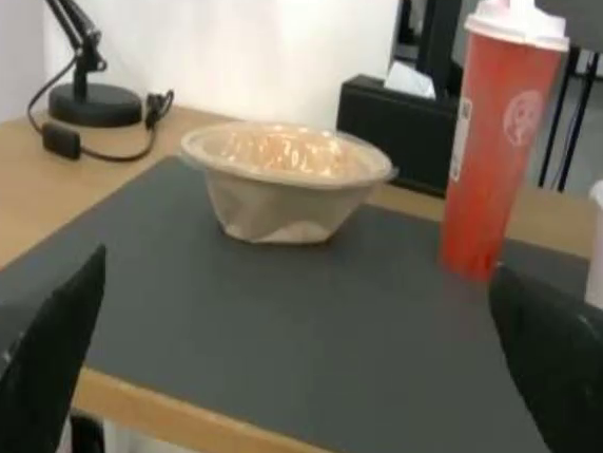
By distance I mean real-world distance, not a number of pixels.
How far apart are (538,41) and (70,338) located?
0.447 meters

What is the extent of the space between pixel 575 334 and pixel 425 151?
652 mm

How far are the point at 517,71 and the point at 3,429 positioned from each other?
1.534 feet

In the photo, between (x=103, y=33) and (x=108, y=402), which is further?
(x=103, y=33)

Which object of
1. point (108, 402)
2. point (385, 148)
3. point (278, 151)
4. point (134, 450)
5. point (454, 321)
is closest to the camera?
point (108, 402)

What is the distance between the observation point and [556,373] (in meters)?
0.103

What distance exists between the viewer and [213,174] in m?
0.452

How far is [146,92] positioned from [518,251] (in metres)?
0.704

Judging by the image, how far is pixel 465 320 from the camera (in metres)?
0.446

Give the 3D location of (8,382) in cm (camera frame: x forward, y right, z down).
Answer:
(8.3, -5.1, 2.0)

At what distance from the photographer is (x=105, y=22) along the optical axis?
97.8 cm

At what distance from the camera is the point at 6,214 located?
0.467 metres

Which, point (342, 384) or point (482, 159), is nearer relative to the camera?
point (342, 384)

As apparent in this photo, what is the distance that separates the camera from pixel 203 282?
1.384ft

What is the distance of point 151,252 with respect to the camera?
1.483ft

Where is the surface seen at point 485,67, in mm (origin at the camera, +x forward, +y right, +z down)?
(477, 161, -105)

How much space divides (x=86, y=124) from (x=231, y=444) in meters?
0.581

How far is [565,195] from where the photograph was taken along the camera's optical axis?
0.867 metres

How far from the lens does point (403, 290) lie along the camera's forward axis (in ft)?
1.550

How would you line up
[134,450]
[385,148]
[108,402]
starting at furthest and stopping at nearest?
[134,450] → [385,148] → [108,402]

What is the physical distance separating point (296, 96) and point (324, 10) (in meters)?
0.118

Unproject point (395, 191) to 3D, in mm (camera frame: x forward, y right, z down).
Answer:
(735, 130, -36)

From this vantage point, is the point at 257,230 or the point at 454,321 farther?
the point at 257,230
